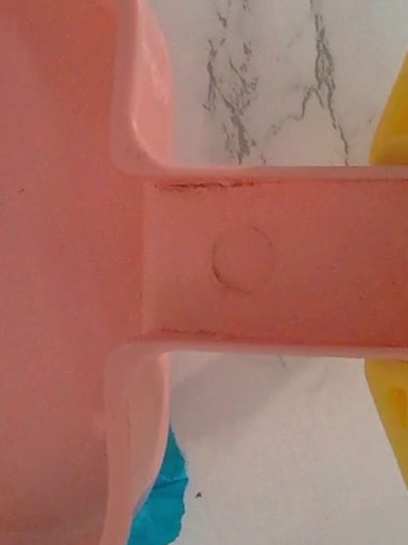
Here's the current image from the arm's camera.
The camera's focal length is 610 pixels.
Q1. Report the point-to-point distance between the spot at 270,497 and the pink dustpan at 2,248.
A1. 8.3 cm

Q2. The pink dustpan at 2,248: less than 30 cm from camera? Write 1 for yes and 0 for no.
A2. 1

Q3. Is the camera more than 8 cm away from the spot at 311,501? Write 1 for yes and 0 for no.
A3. 1

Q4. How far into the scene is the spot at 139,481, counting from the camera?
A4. 9.1 cm

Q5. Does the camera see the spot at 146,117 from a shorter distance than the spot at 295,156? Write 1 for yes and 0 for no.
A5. 1

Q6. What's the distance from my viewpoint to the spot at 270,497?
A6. 14.1 cm

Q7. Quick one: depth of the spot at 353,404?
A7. 13.9 cm

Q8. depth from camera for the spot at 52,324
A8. 12.9 cm

